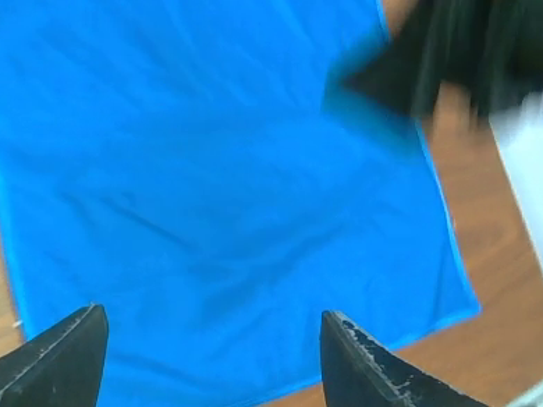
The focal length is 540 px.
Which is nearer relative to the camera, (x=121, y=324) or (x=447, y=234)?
(x=121, y=324)

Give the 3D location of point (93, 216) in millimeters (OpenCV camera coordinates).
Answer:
(-133, 10, 401)

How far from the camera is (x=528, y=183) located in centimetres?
77.9

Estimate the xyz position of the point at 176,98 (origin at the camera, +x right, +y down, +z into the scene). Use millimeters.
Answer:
(-84, -92, 477)

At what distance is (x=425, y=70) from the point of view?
0.29 meters

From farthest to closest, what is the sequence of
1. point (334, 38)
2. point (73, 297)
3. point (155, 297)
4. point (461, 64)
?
1. point (334, 38)
2. point (155, 297)
3. point (73, 297)
4. point (461, 64)

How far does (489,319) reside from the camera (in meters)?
0.63

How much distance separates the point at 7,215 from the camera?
36.5cm

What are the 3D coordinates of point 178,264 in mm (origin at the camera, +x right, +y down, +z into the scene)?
(-74, 48, 429)

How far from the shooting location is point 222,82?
1.678 ft

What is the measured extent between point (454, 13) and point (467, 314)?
16.67 inches

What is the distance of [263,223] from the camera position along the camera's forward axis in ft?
1.60

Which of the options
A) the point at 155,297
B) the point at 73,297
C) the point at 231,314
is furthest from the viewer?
the point at 231,314

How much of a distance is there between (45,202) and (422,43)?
0.890 ft

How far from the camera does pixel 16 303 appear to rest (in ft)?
1.15

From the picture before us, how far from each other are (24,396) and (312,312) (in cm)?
41.6

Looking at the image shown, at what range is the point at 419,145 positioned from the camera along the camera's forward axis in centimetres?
65.5

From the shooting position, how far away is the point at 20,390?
3.40 inches

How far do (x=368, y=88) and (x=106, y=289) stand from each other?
22.8cm

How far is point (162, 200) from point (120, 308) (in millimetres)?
96

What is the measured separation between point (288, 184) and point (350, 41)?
0.22 m

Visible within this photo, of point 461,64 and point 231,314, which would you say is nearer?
point 461,64

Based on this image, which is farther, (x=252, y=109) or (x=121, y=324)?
(x=252, y=109)
